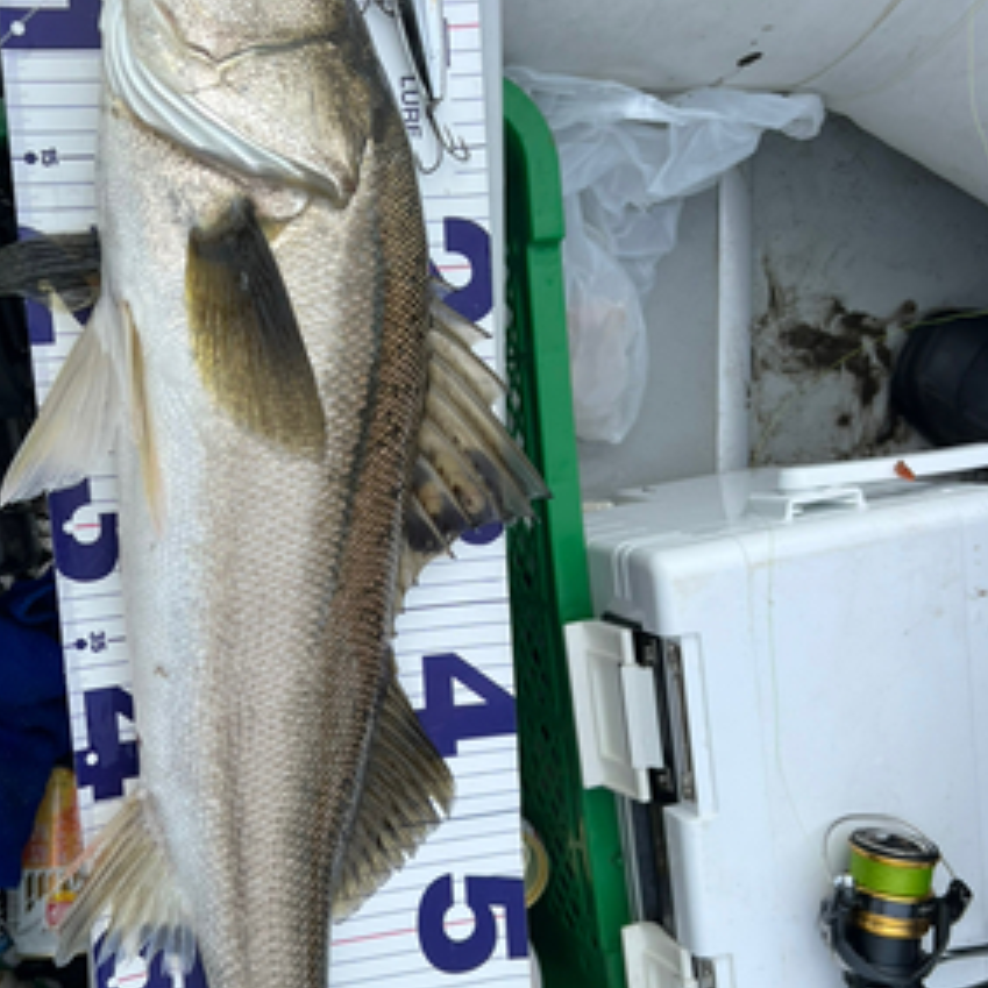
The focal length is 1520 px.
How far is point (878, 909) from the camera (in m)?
0.709
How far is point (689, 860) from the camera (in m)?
0.735
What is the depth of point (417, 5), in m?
0.658
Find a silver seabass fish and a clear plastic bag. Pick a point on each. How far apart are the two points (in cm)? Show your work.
Silver seabass fish: at (260, 518), depth ~ 57.2 cm
Clear plastic bag: at (637, 211), depth ~ 94.9 cm
Gap across the image ~ 29.3 cm
Depth gap = 94.9 - 57.2 = 37.7 cm
Distance = sqrt(gap across the image**2 + depth gap**2) = sqrt(29.3**2 + 37.7**2) = 47.7 cm
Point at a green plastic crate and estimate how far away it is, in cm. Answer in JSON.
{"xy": [546, 675], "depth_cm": 82.1}
